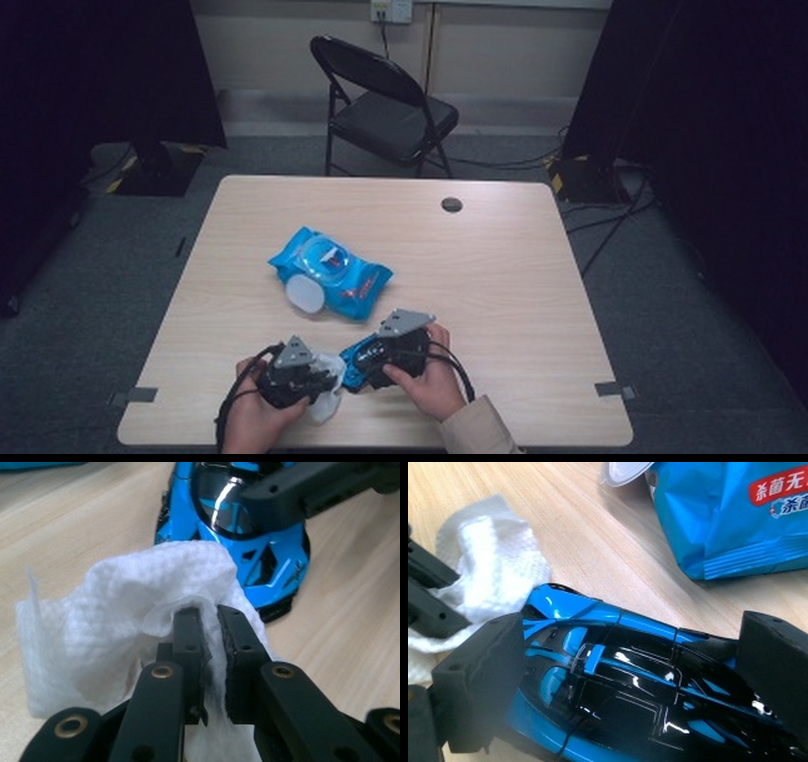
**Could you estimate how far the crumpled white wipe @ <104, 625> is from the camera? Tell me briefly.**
0.082 meters from the camera.

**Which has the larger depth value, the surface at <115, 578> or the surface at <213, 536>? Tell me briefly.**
It would be the surface at <213, 536>.

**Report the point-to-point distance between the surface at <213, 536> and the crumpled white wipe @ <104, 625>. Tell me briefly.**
About 0.061 meters.

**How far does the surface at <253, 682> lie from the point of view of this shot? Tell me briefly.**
It's roughly 0.067 meters from the lens.

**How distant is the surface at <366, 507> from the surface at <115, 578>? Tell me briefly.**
About 0.176 meters, straight-line.

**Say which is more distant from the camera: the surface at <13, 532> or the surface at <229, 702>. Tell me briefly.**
That would be the surface at <13, 532>.

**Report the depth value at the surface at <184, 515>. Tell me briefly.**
0.114 meters.

